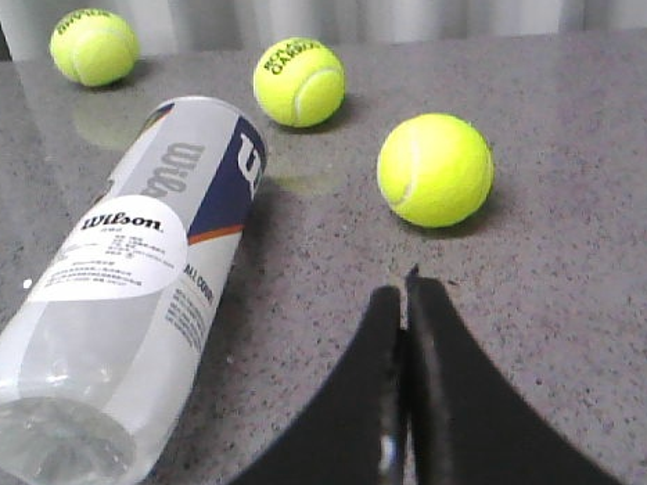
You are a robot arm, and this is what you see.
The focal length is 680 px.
**Question:** Along the approach vector, what's the offset from the TCP to the ball seen at 437,171 (millimetres)? Tell me briefly.
**Answer:** Close to 232 mm.

**Question:** Does the end effector need a leftward or rightward shift to align with the ball seen at 437,171? Answer in a sentence.
**Answer:** For the ball seen at 437,171, it's right.

